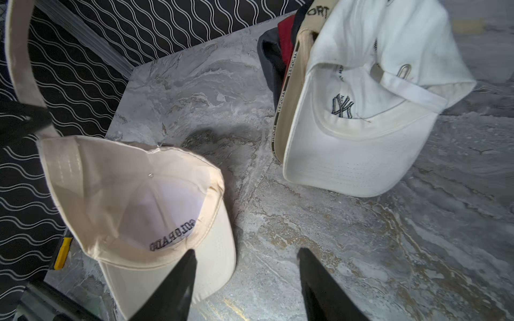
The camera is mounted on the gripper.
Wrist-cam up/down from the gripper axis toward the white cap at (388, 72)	Up
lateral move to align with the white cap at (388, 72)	18.4 cm right
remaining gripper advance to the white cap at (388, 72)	20.0 cm
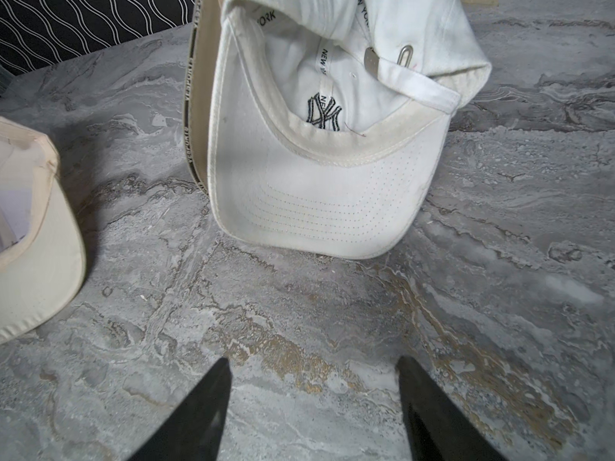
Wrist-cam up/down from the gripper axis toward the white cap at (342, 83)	Up
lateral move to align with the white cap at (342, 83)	2.1 cm right
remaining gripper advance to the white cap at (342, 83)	20.7 cm
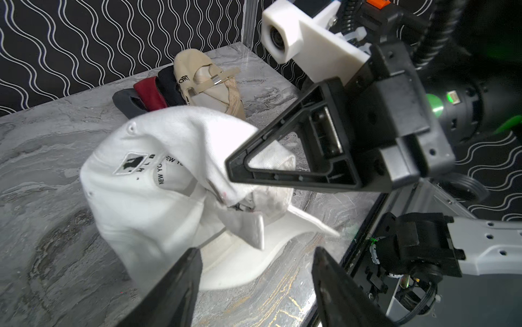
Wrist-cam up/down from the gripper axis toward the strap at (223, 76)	Up
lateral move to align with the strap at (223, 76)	8.2 cm left
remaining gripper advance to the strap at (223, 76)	42.4 cm
